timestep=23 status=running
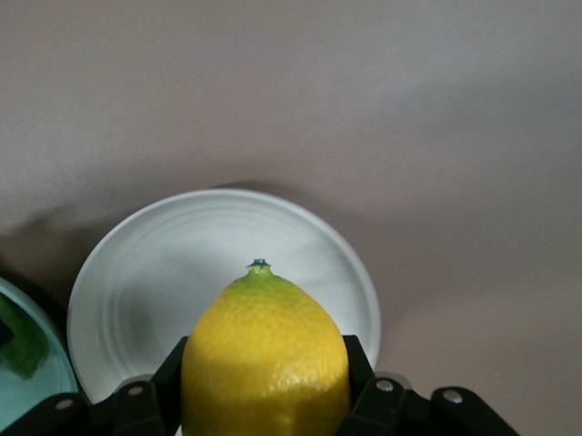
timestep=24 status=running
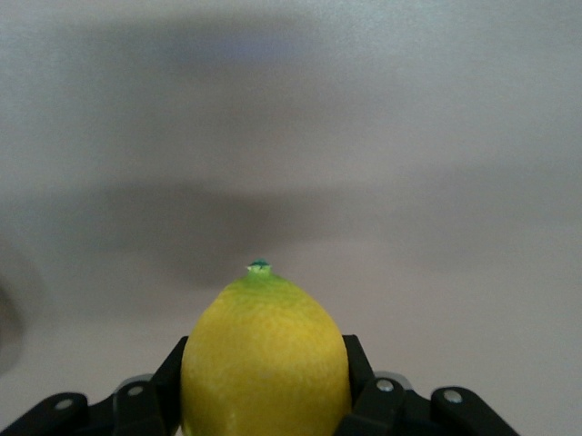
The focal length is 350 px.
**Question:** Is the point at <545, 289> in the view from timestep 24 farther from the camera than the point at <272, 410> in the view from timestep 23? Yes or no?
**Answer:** yes

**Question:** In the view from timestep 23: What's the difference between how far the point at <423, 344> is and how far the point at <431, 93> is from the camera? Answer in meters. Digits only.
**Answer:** 0.037

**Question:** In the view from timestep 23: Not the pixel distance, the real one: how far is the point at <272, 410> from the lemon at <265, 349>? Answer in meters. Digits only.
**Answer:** 0.017

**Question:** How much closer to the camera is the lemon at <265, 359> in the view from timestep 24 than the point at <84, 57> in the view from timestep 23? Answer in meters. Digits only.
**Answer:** 0.098

